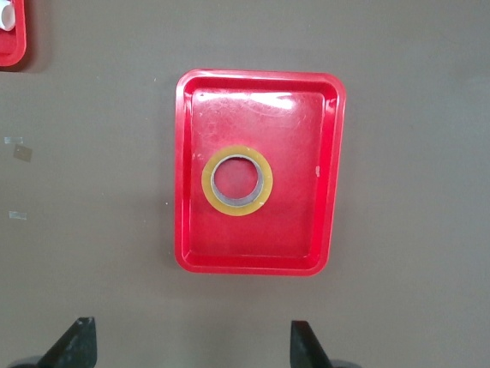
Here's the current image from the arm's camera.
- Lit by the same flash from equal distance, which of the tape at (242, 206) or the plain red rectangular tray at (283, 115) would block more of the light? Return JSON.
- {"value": "the plain red rectangular tray"}
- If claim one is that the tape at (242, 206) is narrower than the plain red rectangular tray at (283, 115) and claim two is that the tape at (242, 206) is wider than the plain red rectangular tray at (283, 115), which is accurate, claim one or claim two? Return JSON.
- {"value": "claim one"}
